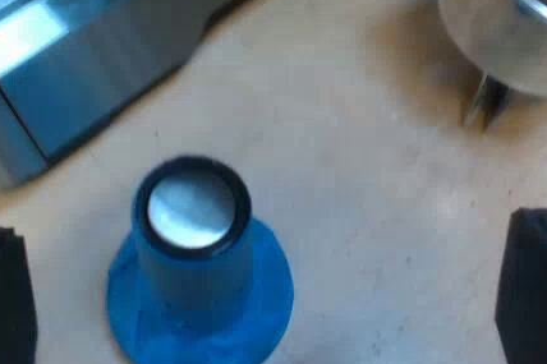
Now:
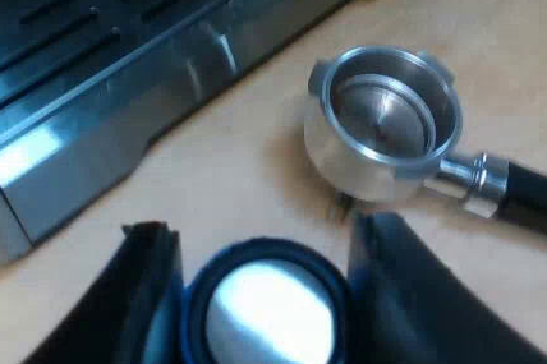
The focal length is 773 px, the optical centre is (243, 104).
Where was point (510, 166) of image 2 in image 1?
out of view
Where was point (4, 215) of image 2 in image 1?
[3, 118]
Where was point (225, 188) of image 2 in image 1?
[314, 88]
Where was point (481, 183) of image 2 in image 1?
out of view
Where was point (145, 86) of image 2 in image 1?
out of view
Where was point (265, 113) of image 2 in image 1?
out of view
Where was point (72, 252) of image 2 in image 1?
[106, 176]
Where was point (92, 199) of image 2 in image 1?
[131, 105]
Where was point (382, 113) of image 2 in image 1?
out of view
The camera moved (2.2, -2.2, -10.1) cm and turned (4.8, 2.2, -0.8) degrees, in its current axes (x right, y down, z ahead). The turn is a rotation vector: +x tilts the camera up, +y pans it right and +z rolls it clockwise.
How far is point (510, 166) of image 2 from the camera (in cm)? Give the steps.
Same point in image 1: out of view, so can't triangulate
Depth ≈ 33.4 cm
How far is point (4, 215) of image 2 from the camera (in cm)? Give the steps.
Same point in image 1: (3, 118)
Lens distortion: small
Corrected for the turn = (3, 118) rotated by (-4.8, -2.2, 0.8) degrees = (-32, 180)
Disparity in x = -32 - 4 = -36 px
Pixels from centre = -32 - 243 = -275 px
Depth = (focal length · move right - pixels from centre · move ahead) / disparity = (773 · 2.2 - (-275) · (-10.1)) / (-36) = (1700.6 - 2777.5) / (-36) = -1076.9 / (-36) = 29.9 cm
